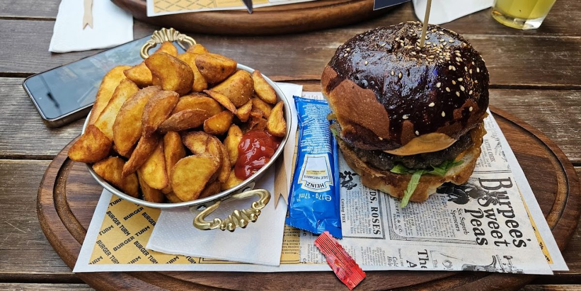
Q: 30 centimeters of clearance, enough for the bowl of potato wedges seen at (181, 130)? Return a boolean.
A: true
